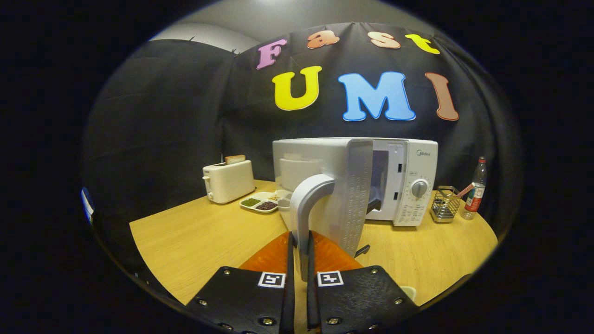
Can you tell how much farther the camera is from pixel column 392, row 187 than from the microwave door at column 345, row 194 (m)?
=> 0.182 metres
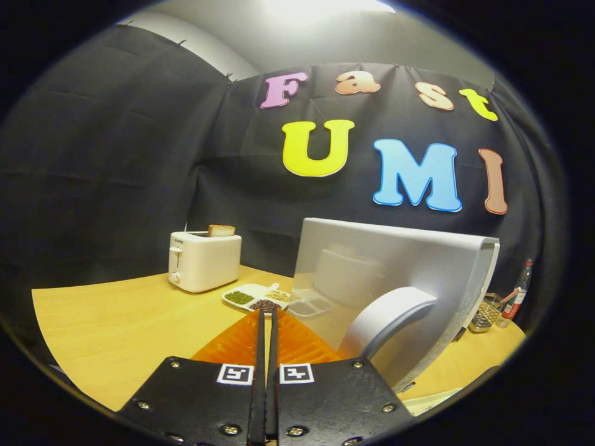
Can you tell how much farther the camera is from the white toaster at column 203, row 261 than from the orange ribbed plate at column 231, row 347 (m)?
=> 0.333 metres
